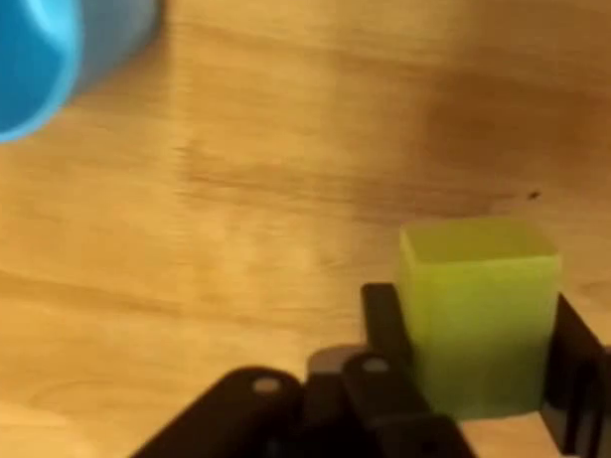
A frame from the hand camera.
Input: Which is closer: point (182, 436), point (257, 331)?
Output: point (182, 436)
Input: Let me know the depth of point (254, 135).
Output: 12 inches
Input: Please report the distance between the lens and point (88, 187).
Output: 12 inches
